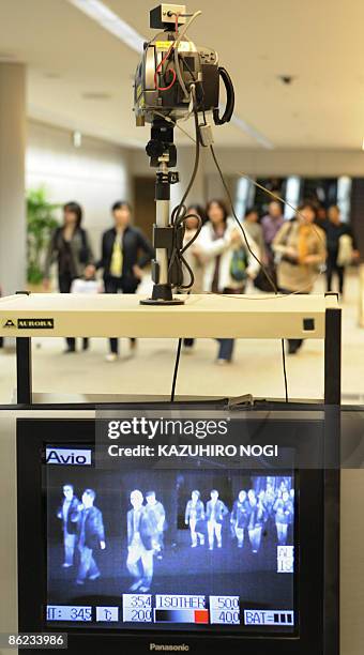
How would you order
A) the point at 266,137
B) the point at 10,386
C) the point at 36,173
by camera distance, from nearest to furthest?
the point at 10,386, the point at 36,173, the point at 266,137

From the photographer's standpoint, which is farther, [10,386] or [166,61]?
[10,386]

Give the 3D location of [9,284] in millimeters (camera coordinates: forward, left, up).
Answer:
(13531, 2158, 541)

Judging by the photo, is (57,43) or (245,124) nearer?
(57,43)

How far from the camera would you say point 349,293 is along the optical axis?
2470 centimetres

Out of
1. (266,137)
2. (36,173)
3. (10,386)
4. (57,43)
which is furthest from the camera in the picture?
(266,137)

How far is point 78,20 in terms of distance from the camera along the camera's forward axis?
11.3 meters

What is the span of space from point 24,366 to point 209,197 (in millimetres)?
32268

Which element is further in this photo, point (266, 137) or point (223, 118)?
point (266, 137)

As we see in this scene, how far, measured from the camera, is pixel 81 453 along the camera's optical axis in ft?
7.11

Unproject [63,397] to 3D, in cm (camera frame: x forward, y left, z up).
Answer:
(257, 28, -17)

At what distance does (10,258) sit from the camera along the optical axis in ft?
45.0

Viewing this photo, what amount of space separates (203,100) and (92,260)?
1066 cm

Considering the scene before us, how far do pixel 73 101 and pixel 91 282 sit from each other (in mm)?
8068

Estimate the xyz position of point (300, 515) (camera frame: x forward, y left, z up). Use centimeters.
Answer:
(215, -24, -37)

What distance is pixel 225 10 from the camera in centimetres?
1012

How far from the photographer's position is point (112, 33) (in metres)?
12.1

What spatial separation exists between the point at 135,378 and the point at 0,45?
482 centimetres

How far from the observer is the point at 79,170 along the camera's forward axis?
27656 millimetres

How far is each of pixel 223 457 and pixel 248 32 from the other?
10021 mm

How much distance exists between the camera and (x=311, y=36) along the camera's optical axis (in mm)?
11438

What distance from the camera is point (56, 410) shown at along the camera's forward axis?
219 centimetres

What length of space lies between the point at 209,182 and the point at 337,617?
32709 mm
